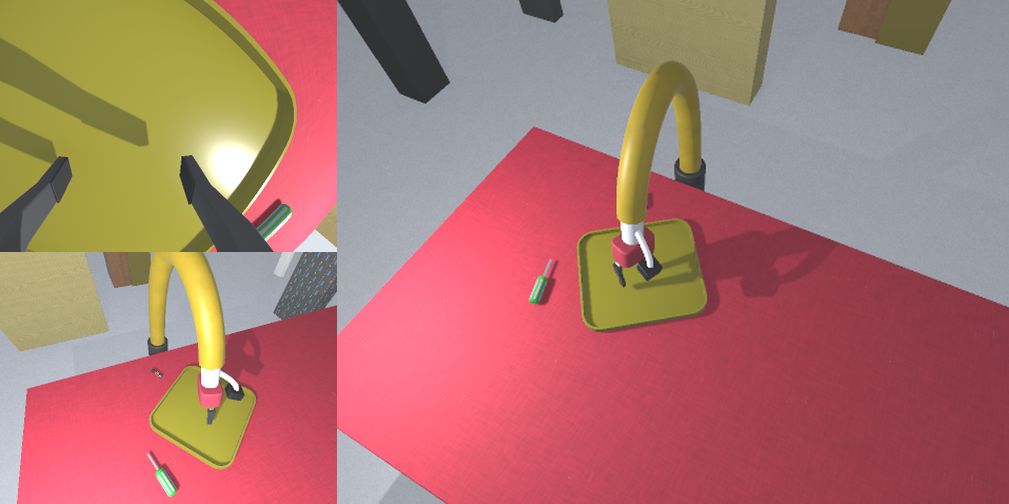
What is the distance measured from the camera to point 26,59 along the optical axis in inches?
3.17

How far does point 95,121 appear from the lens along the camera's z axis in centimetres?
10.6

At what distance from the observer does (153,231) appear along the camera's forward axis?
5.75 inches

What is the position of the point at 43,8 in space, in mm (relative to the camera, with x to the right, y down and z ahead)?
(-75, -75, 75)

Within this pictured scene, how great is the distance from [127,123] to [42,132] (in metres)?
0.06

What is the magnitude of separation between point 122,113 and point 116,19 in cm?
6.0

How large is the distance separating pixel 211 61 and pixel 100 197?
12.8 centimetres

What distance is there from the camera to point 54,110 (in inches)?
3.76

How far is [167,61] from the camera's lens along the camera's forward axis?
0.11 meters

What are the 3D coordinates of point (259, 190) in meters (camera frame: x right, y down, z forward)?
(0.092, 0.063, 0.156)

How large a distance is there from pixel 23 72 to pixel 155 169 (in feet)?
0.37

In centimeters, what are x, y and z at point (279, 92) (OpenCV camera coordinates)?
(10.7, -3.0, 14.8)

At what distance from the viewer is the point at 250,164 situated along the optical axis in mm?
160

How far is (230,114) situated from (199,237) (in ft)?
0.44

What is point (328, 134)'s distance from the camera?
0.23m

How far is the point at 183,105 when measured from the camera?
0.12 metres

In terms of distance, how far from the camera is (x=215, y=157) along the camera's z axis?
0.468 feet
